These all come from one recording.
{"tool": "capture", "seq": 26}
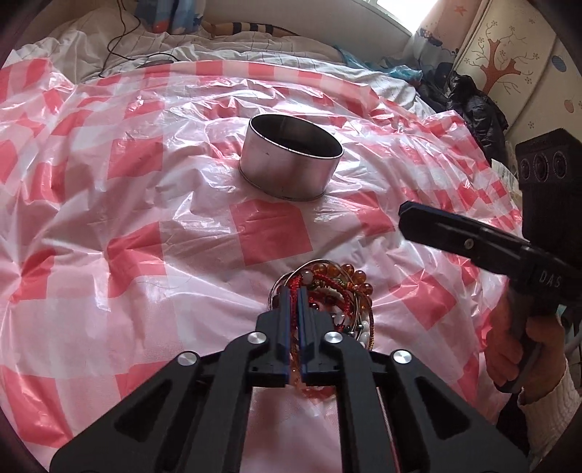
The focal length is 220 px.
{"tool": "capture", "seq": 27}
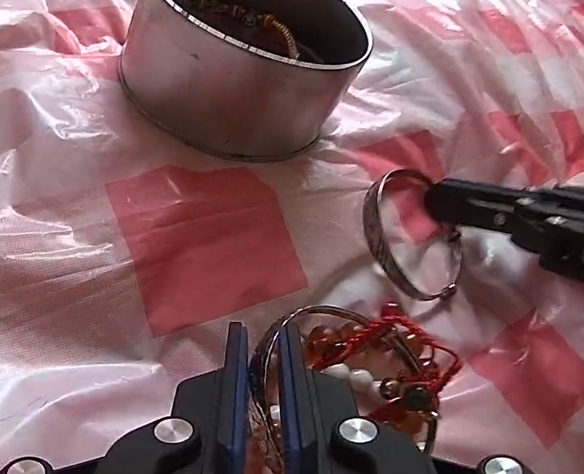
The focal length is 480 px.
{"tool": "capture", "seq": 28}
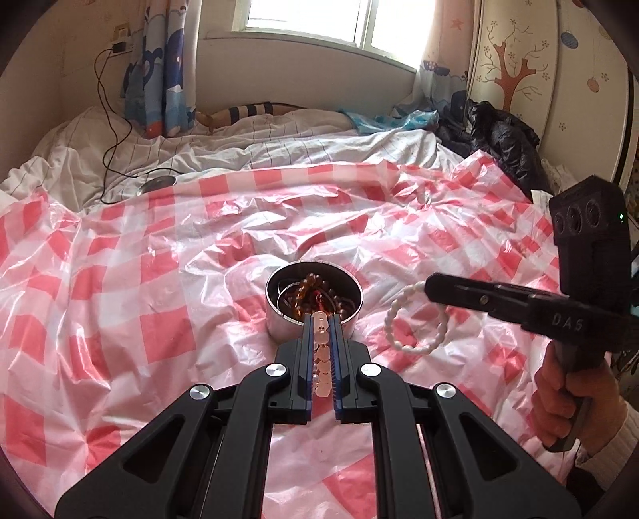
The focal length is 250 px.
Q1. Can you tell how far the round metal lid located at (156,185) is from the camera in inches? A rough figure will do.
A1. 18 inches.

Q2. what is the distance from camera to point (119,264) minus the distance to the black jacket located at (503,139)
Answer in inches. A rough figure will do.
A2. -17 inches.

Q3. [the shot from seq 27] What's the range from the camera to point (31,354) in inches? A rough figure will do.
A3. 5 inches.

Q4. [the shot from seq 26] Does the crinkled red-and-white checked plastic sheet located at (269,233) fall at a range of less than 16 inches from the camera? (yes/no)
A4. Yes.

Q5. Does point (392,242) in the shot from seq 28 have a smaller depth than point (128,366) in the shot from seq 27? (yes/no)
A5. No.

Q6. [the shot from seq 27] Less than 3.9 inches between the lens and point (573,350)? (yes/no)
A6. No.

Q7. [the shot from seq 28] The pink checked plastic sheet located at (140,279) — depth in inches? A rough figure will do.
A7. 10 inches.

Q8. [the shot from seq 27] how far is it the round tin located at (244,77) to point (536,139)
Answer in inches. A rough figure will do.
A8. 9 inches.

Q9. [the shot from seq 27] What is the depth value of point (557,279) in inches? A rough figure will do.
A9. 8 inches.

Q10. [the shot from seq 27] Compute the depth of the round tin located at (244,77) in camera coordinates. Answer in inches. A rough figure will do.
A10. 6 inches.

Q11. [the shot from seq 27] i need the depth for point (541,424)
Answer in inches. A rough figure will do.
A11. 6 inches.

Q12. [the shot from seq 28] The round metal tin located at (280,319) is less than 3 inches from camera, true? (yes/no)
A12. No.

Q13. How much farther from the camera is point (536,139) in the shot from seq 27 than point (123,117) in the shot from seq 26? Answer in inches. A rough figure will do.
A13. 4 inches.

